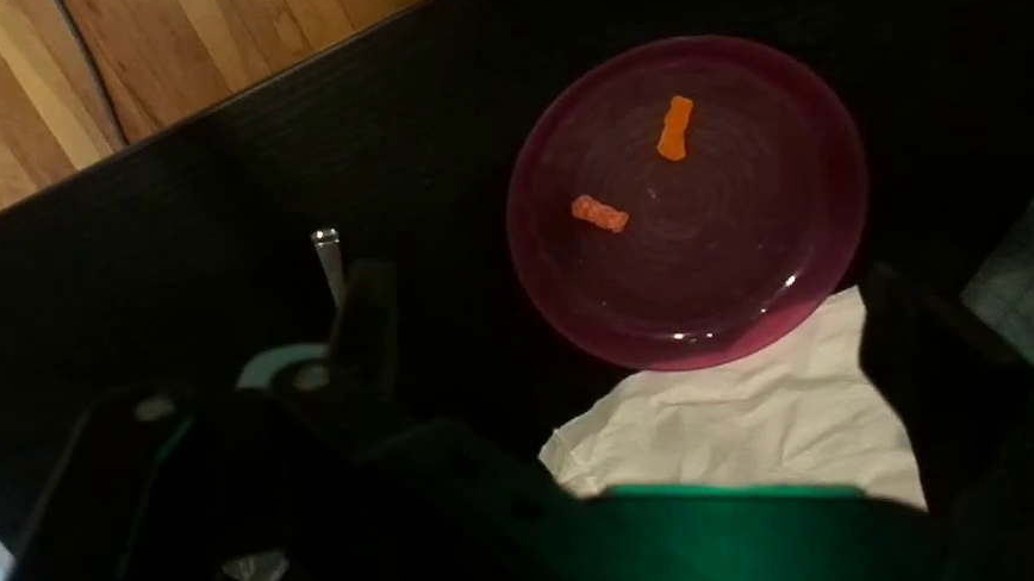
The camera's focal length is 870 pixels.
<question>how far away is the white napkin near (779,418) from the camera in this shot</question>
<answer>about 513 mm</answer>
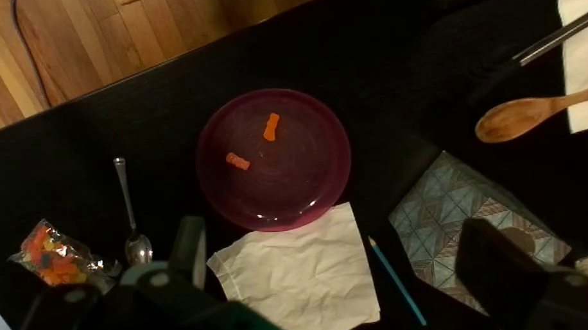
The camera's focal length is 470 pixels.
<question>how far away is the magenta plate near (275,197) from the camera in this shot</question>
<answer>about 603 mm</answer>
